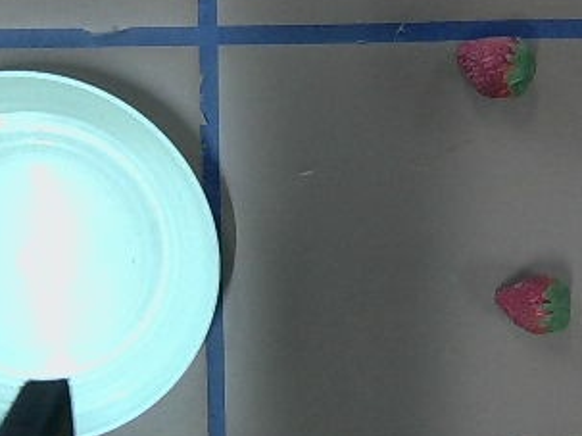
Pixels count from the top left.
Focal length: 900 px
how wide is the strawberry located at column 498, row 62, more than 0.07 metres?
No
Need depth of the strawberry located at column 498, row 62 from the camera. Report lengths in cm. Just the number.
43.7
